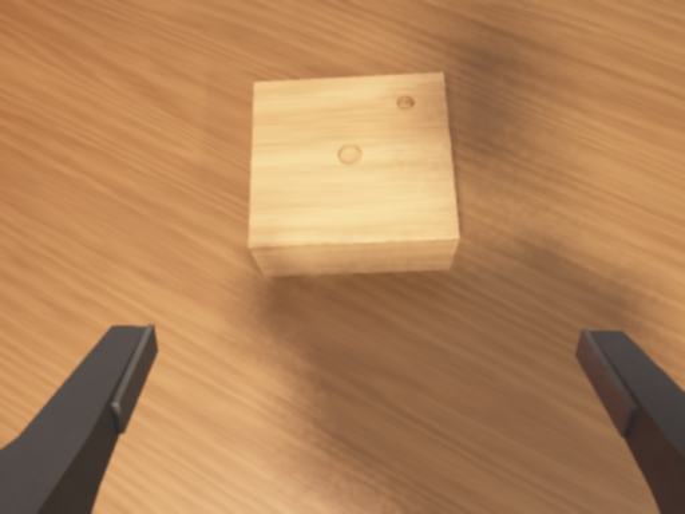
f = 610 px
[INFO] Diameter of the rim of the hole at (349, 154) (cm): 1
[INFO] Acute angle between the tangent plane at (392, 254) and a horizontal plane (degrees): 90
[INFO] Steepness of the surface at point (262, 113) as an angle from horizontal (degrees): 0
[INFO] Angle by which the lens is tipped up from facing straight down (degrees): 21
